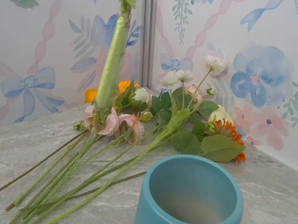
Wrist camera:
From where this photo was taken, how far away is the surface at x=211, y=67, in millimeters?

Close to 665 mm.

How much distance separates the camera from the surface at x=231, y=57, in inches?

Its depth is about 26.0 in.

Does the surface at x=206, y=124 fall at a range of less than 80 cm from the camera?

yep

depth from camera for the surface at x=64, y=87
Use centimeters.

I'd say 76.5 cm.

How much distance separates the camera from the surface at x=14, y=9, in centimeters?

The camera is 61.0 cm from the surface at x=14, y=9.

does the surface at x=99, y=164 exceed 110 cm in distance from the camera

nope

